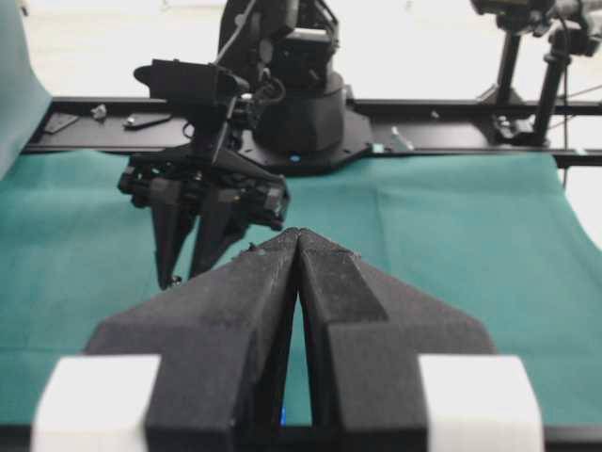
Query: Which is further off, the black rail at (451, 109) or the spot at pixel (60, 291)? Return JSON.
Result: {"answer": "black rail at (451, 109)"}
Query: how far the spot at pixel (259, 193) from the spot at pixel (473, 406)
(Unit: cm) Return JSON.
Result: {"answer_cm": 39.3}
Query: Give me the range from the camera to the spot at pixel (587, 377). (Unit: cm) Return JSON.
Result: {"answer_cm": 47.9}
